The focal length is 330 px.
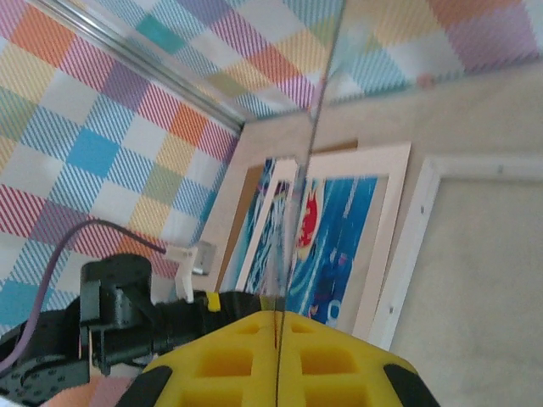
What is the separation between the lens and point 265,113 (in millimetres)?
846

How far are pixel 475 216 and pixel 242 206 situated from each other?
1.566ft

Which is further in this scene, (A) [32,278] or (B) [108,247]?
(B) [108,247]

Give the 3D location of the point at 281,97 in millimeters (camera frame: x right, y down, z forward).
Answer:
(31, -241, 747)

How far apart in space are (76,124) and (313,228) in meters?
0.558

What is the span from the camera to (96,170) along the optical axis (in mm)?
749

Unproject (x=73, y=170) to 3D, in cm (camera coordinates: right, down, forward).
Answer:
(-42.2, -7.5, 71.9)

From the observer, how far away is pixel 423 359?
374mm

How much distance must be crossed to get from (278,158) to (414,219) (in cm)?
35.4

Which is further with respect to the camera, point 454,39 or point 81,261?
point 81,261

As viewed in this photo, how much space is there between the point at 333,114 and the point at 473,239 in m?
0.364

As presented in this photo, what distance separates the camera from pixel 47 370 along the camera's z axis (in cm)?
32.3

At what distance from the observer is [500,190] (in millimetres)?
383

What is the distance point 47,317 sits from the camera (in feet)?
1.170

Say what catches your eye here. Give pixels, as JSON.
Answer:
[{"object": "clear pane", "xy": [310, 127]}]

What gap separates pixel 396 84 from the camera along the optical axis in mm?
566

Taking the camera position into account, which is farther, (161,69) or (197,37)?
(161,69)

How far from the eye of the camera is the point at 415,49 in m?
0.483
